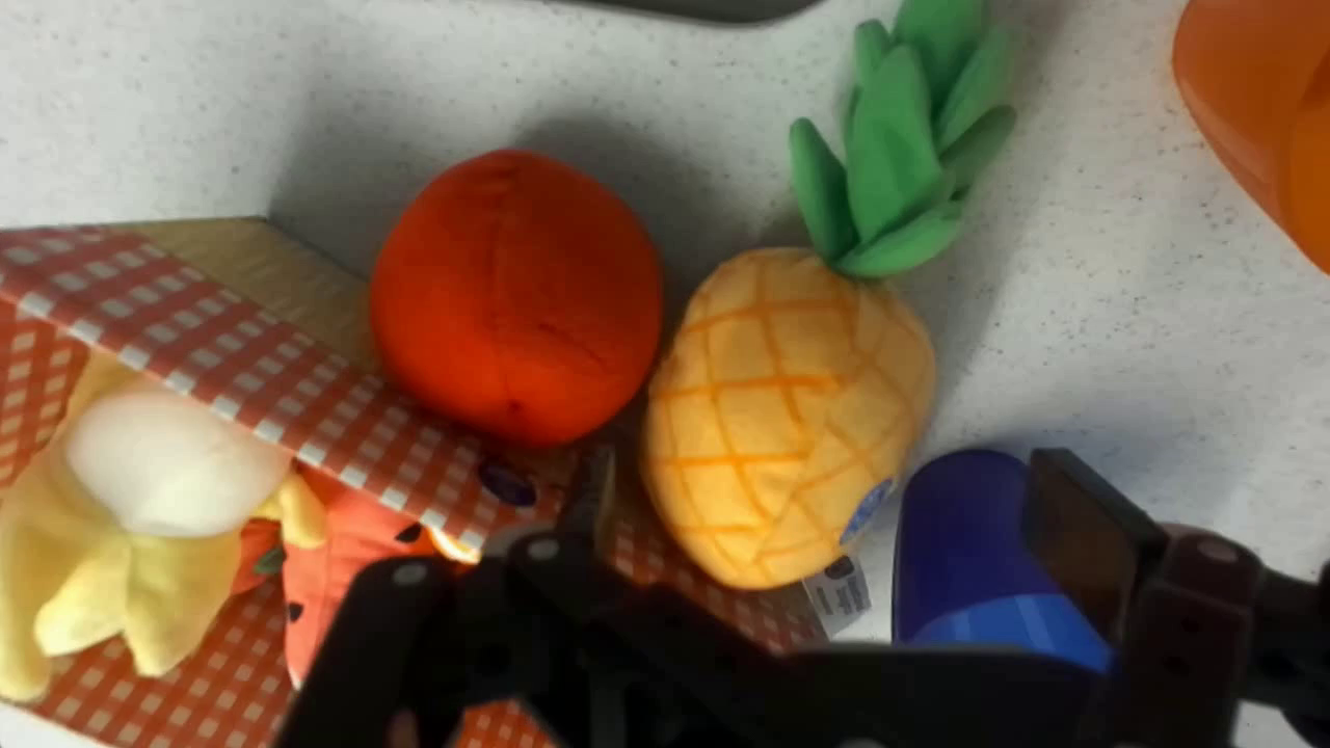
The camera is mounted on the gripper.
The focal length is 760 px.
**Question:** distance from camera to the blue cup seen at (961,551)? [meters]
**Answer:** 0.222 meters

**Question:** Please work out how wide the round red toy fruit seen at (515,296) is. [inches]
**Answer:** 3.0 inches

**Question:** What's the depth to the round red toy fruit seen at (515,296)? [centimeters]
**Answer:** 18.6 centimeters

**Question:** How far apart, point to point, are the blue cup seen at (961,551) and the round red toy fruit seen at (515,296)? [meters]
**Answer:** 0.146 meters

